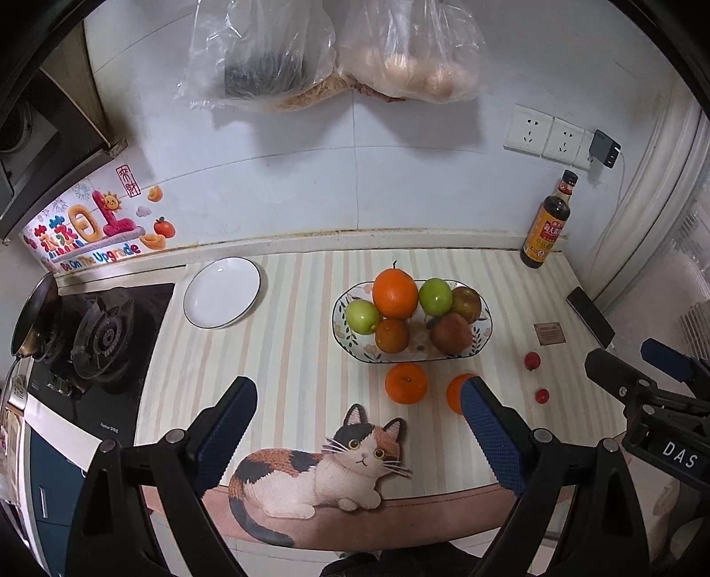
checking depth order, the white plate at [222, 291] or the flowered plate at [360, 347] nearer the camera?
the flowered plate

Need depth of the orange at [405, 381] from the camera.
36.7 cm

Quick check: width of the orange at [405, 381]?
6.2 cm

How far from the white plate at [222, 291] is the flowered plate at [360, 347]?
31.0 cm

